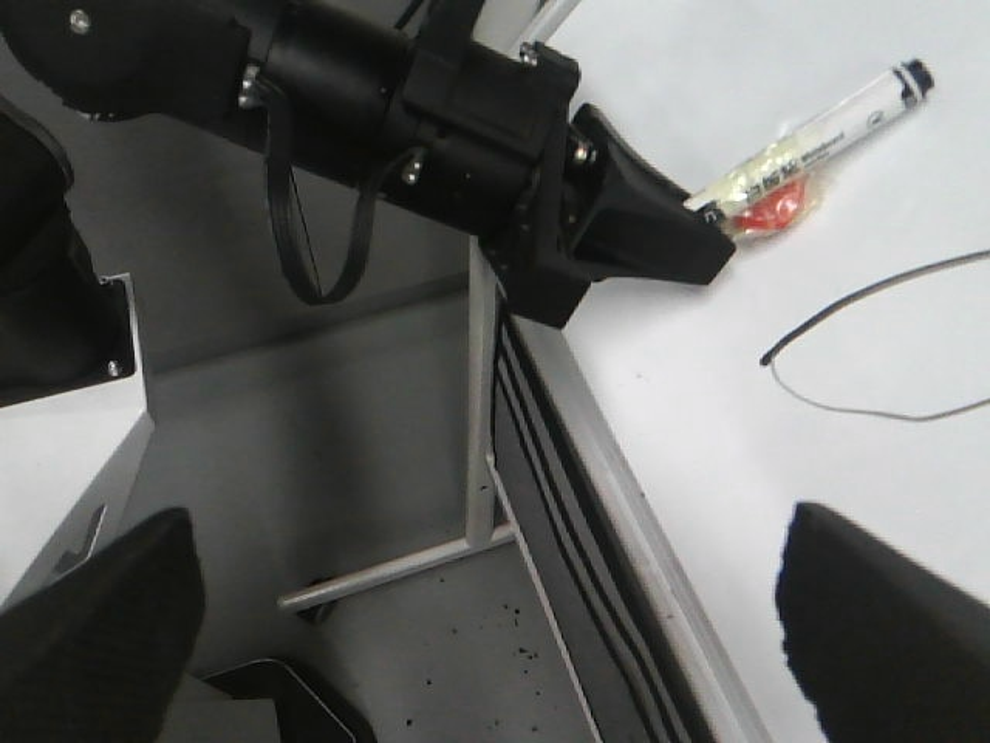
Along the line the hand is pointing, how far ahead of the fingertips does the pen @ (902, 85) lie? About 0.183 metres
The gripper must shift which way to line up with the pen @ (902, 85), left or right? Right
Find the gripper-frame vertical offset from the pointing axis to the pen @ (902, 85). 0.065 metres up
